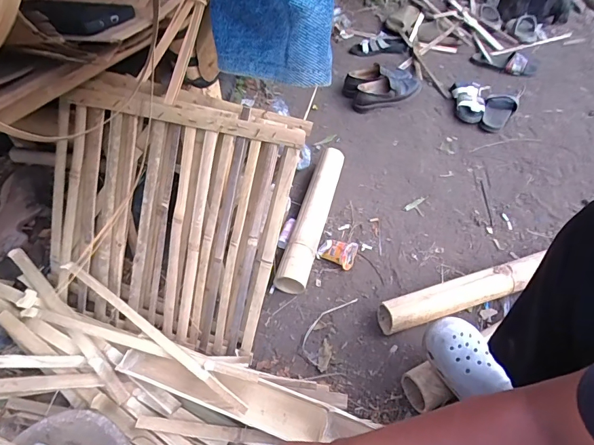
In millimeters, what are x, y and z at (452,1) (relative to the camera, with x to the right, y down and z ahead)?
(790, -1123, 1980)

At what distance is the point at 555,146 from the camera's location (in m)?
1.32

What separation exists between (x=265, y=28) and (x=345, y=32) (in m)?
1.75

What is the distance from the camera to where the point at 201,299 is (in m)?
0.81

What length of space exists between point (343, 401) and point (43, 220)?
880 mm

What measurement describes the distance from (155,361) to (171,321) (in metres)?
0.09

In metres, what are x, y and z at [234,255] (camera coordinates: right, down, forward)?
(-0.125, 0.066, 0.777)

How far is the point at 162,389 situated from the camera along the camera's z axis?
2.420 feet

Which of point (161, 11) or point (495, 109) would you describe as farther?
point (495, 109)

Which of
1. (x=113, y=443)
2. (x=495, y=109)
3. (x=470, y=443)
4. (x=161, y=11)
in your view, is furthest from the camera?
(x=495, y=109)

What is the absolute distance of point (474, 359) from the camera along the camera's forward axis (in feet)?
2.31

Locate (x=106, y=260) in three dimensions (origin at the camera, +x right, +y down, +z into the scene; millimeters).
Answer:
(-408, 83, 837)

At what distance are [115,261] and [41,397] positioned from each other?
0.981 ft

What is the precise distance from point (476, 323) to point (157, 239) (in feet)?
2.43

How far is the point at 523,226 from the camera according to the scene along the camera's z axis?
1085 mm

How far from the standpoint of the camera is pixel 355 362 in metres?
0.84

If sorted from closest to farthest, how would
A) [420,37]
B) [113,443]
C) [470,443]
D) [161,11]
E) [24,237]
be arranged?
[470,443]
[161,11]
[113,443]
[24,237]
[420,37]

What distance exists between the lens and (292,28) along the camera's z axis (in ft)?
0.63

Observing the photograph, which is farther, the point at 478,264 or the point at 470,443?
the point at 478,264

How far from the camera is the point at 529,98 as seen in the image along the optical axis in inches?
59.29

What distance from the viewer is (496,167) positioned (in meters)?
1.24

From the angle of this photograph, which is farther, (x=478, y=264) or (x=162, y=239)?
(x=478, y=264)

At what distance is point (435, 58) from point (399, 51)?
0.549 ft
